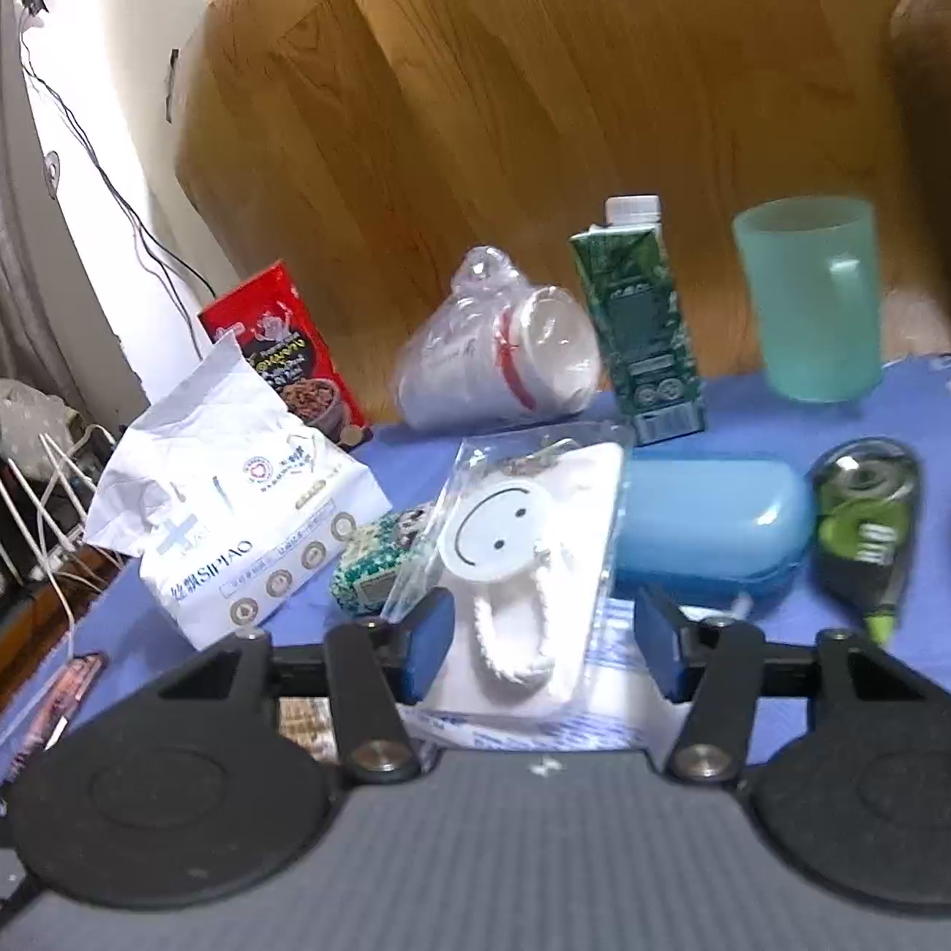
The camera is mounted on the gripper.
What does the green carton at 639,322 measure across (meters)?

0.045 m

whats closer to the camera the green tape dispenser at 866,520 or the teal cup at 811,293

the green tape dispenser

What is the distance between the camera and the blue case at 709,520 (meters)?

0.169 m

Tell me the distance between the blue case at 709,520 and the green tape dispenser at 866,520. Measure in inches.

2.1 in

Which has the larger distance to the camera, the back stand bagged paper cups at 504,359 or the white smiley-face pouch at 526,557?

the back stand bagged paper cups

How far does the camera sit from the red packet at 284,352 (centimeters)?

42.5 cm

